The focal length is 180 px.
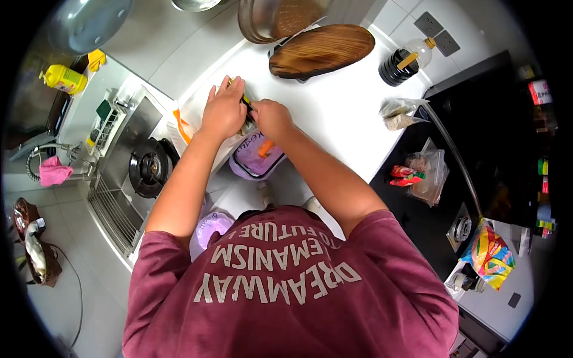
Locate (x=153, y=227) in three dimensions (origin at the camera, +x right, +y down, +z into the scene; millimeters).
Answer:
(-209, 81, 234)

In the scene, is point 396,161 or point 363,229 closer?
point 363,229

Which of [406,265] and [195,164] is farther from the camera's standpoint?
[195,164]

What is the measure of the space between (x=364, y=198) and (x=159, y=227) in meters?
0.34

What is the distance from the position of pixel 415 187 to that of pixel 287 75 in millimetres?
556

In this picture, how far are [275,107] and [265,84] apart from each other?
226mm

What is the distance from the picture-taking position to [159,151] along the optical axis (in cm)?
59.7

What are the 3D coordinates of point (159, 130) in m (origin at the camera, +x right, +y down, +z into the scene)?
(-0.577, -0.218, 0.696)

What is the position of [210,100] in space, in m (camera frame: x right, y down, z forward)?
(-0.149, -0.158, 0.335)

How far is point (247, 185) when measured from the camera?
4.009 ft

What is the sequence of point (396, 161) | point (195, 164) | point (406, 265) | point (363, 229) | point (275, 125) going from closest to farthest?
1. point (406, 265)
2. point (363, 229)
3. point (195, 164)
4. point (275, 125)
5. point (396, 161)

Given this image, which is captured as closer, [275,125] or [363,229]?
[363,229]

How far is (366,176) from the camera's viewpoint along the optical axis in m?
0.55

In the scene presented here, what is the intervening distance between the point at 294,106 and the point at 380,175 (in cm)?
38.3

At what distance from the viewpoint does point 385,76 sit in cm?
53.8

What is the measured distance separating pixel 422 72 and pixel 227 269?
909 mm

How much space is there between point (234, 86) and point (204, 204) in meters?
0.95

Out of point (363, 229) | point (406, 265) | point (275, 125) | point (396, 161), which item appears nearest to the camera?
point (406, 265)

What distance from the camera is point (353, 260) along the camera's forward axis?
206 millimetres

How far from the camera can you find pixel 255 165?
0.72 metres

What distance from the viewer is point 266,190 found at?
4.101ft

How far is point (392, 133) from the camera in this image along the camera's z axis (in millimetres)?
566

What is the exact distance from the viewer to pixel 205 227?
3.575 ft
